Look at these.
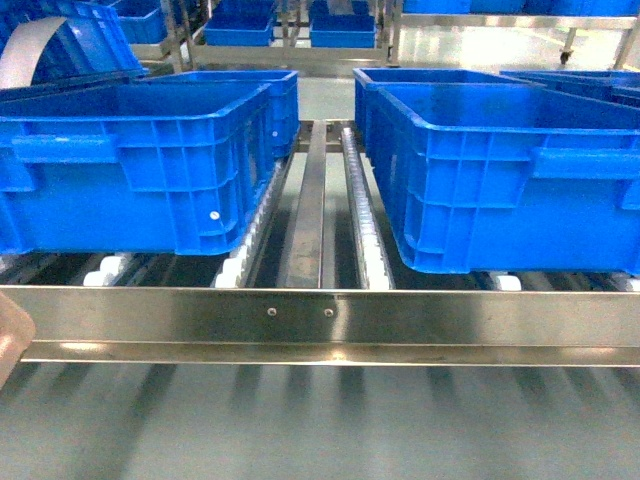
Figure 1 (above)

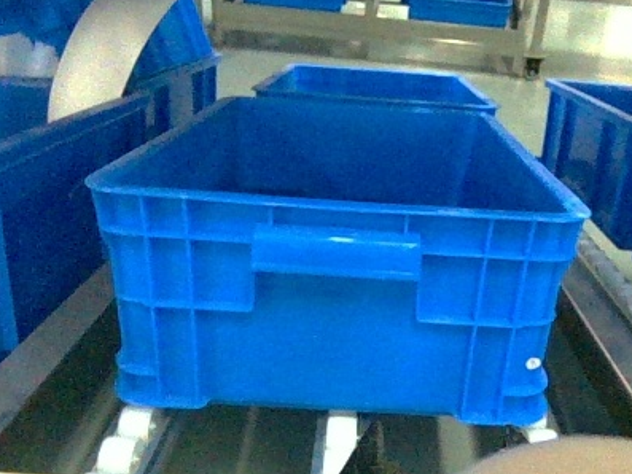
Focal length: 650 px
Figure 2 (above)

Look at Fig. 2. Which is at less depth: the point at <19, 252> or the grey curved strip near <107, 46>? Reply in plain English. The point at <19, 252>, by the look of it.
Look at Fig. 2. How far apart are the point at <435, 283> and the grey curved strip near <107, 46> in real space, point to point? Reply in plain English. They're about 51.9cm apart.
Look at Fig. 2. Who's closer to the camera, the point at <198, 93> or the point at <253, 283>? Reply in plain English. The point at <253, 283> is the nearer one.
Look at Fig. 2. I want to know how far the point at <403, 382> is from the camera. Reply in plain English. Looks like 44.6cm.
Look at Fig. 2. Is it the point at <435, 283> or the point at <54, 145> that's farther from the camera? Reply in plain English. The point at <54, 145>.
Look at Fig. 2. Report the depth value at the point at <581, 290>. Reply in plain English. It's 63.3cm away.
